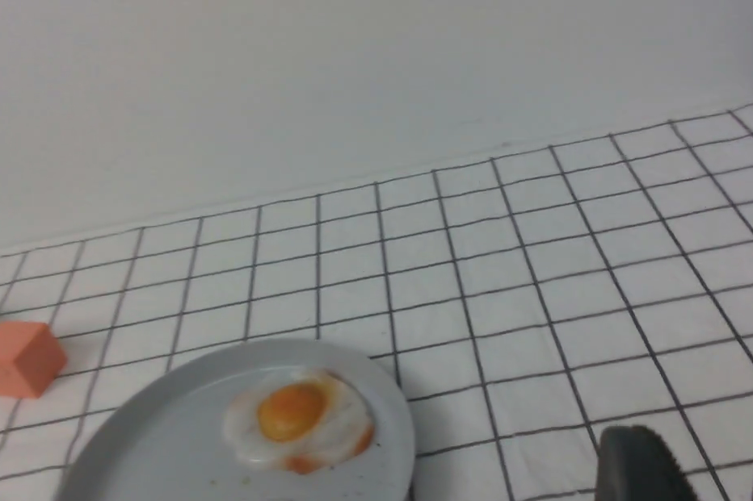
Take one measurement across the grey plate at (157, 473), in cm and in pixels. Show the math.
True span ~ 18.2 cm
Edge pixels: (77, 460), (413, 460)
Span in the image = 413 - 77 = 336 px
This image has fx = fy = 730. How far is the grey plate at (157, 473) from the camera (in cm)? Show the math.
Depth = focal length * true span / span in the image = 730 * 18.2 / 336 = 39.5 cm
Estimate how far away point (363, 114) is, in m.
0.573
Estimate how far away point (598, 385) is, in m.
0.401
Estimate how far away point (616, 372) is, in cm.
40.5
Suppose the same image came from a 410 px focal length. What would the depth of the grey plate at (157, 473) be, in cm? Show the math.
Depth = focal length * true span / span in the image = 410 * 18.2 / 336 = 22.2 cm
